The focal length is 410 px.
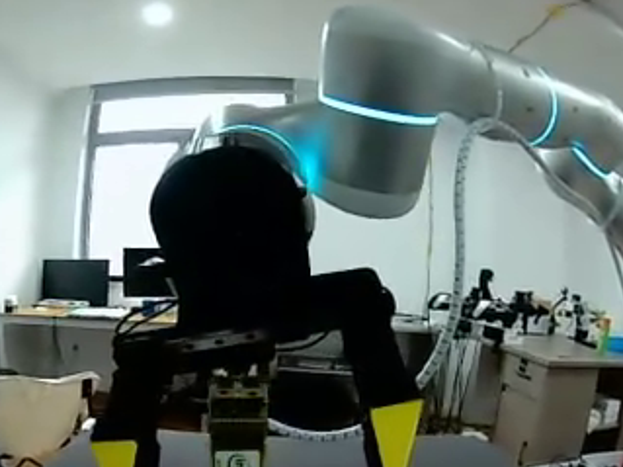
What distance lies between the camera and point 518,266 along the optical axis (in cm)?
306.3

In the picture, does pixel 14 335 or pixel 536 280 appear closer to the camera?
pixel 14 335

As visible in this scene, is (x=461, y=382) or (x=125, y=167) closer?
(x=461, y=382)

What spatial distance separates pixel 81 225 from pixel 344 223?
210.8cm

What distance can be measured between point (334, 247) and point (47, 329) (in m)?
2.320

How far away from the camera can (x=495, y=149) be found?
3.197m

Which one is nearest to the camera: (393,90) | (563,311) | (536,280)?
(393,90)

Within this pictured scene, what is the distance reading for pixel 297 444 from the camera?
567 millimetres

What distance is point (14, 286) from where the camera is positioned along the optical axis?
95.44 inches

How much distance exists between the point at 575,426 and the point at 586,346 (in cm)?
85.0

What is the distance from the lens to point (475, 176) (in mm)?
3162

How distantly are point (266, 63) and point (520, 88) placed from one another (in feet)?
9.349

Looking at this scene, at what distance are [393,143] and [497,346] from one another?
201.9 centimetres

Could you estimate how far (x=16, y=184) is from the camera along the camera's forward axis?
246.9 cm

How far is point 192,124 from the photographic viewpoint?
3.190 m

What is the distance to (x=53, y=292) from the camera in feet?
8.987

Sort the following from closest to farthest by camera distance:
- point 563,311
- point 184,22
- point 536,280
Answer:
point 184,22 < point 563,311 < point 536,280

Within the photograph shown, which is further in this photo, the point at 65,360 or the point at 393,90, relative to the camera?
the point at 65,360

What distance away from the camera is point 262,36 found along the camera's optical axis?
2.518m

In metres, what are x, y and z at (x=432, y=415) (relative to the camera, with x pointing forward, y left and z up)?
(2.542, -0.875, -1.183)

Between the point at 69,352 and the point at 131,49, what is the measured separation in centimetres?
234.6

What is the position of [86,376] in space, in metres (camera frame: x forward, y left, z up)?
(1.196, 0.770, -0.469)

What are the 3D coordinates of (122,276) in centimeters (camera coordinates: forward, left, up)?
(294.3, 146.2, -29.5)
